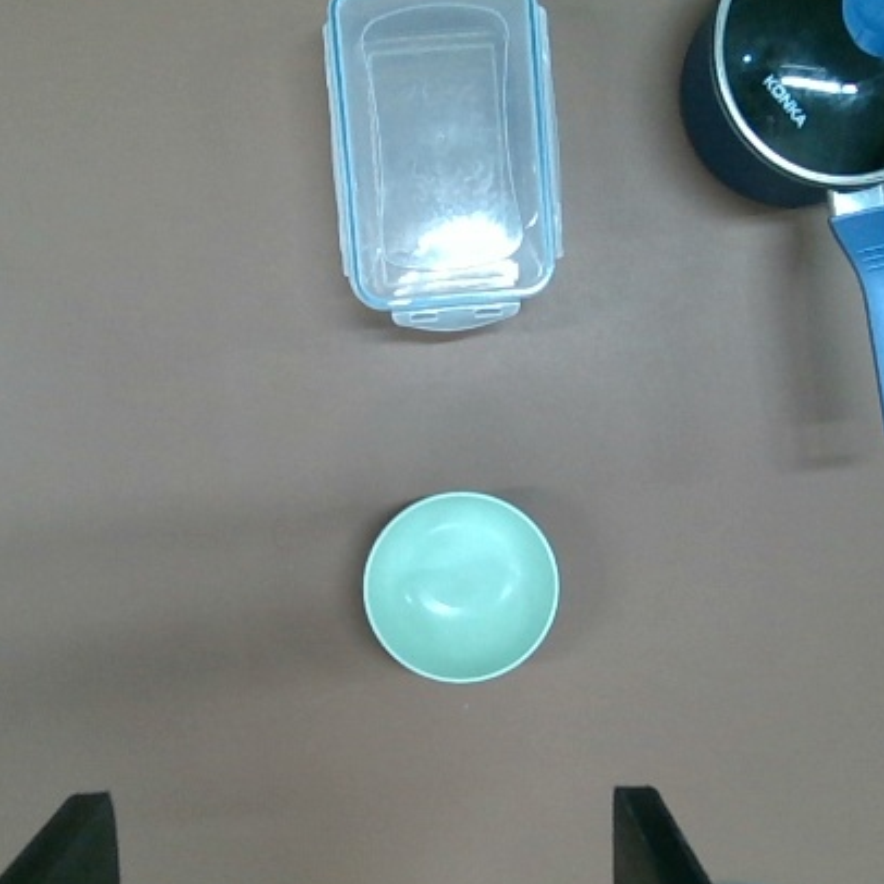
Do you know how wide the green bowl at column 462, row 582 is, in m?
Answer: 0.138 m
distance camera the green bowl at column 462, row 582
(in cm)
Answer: 62.5 cm
